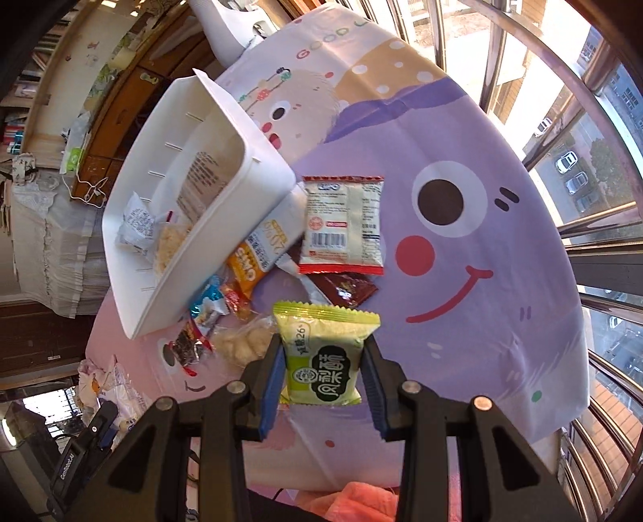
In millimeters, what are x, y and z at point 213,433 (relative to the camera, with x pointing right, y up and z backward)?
(-31, -44, -54)

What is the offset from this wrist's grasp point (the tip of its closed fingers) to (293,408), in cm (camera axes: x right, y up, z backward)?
(-3.4, -11.5, -12.3)

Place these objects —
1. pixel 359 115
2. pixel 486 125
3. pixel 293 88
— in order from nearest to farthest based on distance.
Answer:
pixel 486 125 → pixel 359 115 → pixel 293 88

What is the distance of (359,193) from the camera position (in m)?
0.190

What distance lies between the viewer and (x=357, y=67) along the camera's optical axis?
0.646 feet

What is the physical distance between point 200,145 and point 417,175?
0.303 metres

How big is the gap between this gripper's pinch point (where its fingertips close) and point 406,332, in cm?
10.0

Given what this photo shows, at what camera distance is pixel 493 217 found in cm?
16.2

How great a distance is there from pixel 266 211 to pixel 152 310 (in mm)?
177

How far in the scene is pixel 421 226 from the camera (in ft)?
0.620

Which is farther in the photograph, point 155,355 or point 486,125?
point 155,355

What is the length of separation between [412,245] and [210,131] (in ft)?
1.033

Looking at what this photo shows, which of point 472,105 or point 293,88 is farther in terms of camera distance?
point 293,88

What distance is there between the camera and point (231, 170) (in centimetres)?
21.4

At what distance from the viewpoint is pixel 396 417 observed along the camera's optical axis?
6.5cm

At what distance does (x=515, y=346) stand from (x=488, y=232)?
0.101 meters

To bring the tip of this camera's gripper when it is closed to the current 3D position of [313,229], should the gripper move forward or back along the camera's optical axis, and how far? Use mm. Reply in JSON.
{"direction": "forward", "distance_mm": 65}

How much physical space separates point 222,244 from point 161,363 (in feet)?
1.071

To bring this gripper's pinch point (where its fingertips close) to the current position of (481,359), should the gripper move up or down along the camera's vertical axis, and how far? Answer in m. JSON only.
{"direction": "down", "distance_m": 0.036}

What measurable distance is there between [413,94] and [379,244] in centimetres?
15.7

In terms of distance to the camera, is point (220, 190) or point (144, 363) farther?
point (144, 363)

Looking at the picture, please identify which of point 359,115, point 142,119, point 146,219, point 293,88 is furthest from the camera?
point 142,119

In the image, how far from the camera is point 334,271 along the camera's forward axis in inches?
7.73

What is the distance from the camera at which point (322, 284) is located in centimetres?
20.6

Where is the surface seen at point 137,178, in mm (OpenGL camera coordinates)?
(-307, 162, -299)

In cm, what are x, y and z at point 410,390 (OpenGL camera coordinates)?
(3.0, -3.9, -7.3)

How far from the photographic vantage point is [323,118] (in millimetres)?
217
